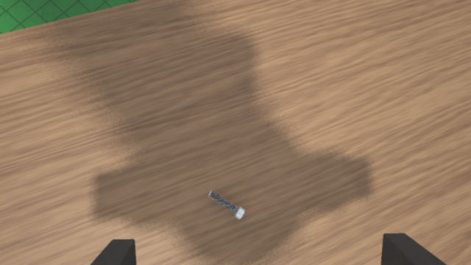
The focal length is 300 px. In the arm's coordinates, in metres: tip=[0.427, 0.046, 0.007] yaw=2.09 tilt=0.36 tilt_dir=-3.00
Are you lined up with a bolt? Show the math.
Bolt: pixel (227, 205)
Spot straight below the gripper: (228, 229)
Gap right in the picture ≈ -0.001 m
Gap up in the picture ≈ 0.013 m
Picture right, in the arm's axes = (cos(yaw), sin(yaw)) = (cos(2.09), sin(2.09)) = (-0.496, 0.868)
Picture up, in the arm's axes = (-sin(yaw), cos(yaw)) = (-0.868, -0.496)
Move = gap right × picture right + gap up × picture up = -0.001 × (-0.496, 0.868) + 0.013 × (-0.868, -0.496) = (-0.011, -0.007) m
Goal = tip + move = (0.427, 0.046) + (-0.011, -0.007) = (0.416, 0.039) m
Distance to move = √((-0.011)² + (-0.007)²) = 0.013 m
Lined up (within 0.02 m)? 0.013 < 0.02, so yes
